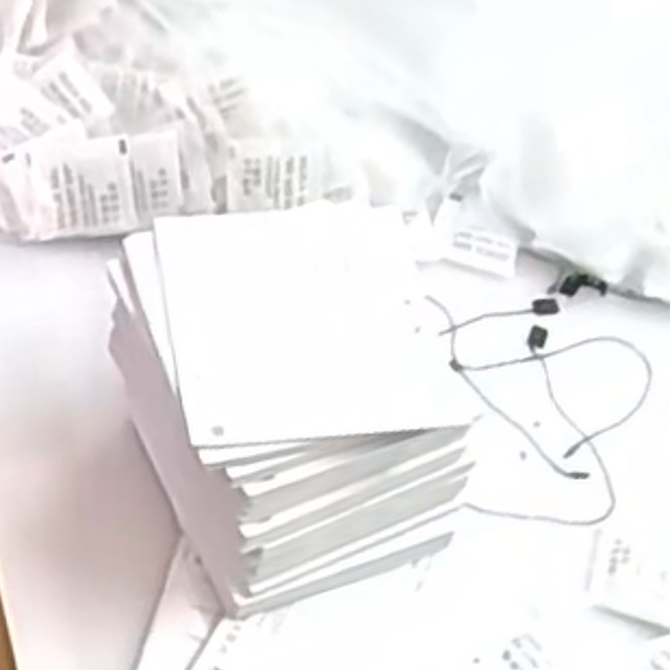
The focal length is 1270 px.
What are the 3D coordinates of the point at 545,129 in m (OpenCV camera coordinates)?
(0.089, -0.088, 0.564)

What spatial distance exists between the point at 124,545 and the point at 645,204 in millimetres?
276

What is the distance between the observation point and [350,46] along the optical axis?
1.793 ft

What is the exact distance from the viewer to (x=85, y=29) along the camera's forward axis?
0.574 m

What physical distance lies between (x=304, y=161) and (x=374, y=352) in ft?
0.502

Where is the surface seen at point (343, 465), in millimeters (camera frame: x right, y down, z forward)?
(2, 43, 418)

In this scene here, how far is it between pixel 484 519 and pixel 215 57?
0.231 meters

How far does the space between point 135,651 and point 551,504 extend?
0.175 meters

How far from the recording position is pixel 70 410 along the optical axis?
0.502 meters

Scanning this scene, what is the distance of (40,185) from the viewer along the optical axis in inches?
21.20

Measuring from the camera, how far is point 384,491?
1.441ft

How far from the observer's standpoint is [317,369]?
1.383 ft

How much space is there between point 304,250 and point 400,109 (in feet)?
0.462

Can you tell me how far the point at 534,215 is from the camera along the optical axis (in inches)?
22.97

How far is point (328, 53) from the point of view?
551mm

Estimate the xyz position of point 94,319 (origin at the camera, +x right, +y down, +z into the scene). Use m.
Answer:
(-0.101, -0.006, 0.526)

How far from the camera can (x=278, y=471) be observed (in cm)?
40.3
